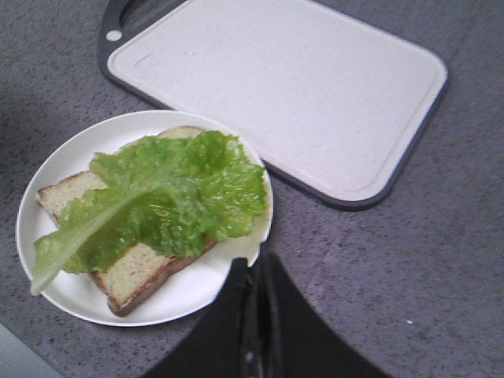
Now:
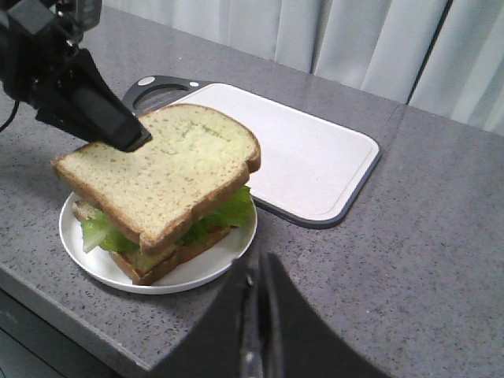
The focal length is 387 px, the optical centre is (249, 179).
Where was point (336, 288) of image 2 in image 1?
[370, 303]
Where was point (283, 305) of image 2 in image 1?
on the gripper
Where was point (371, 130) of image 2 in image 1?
[438, 40]
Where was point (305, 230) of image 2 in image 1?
[336, 213]
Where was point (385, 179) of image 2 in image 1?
[450, 124]
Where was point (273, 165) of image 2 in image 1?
[300, 112]
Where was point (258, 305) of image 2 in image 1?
on the gripper
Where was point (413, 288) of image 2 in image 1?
[470, 300]
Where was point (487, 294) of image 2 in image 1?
out of view
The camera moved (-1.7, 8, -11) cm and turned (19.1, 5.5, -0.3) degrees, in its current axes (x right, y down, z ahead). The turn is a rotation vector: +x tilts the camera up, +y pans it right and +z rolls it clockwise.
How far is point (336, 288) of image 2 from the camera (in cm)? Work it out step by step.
Match in image 1: (370, 303)
Lens distortion: small
Without the rotation = (370, 303) rotated by (-19.1, -5.5, 0.3) degrees = (347, 464)
Shift in y = 464 - 288 = 176 px
Pixels from centre = 464 - 179 = 285 px
Depth = (focal length · move down - pixels from centre · move ahead) / shift = (387 · 8 - 285 · (-11)) / 176 = (3096 - (-3135)) / 176 = 6231 / 176 = 35.4 cm
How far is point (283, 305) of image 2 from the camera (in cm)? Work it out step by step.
Match in image 1: it moves with the camera, so can't triangulate
Depth by eye ≈ 8.4 cm
